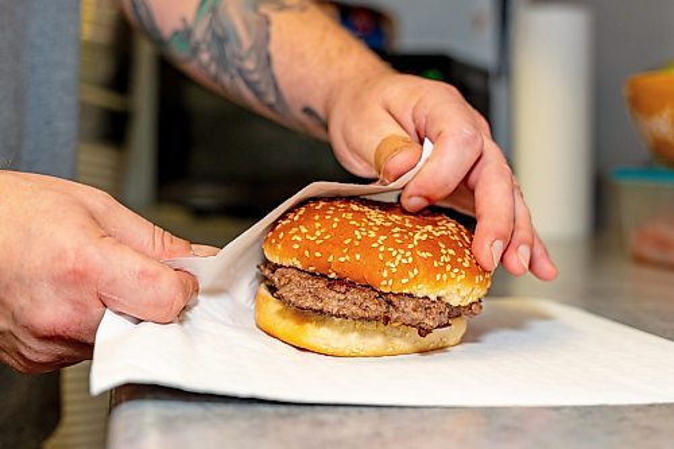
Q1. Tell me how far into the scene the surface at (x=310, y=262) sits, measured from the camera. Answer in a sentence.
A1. The surface at (x=310, y=262) appears at a camera distance of 76.9 cm.

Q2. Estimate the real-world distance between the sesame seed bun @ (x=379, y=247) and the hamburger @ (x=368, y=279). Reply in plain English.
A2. Straight-line distance, the sesame seed bun @ (x=379, y=247) to the hamburger @ (x=368, y=279): 1.8 cm.

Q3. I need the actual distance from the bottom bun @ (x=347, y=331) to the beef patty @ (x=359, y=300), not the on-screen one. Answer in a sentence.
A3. The vector from the bottom bun @ (x=347, y=331) to the beef patty @ (x=359, y=300) has a length of 1.8 cm.

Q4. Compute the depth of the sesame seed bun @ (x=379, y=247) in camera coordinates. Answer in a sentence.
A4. Along the camera's viewing axis, the sesame seed bun @ (x=379, y=247) is 76.0 cm out.

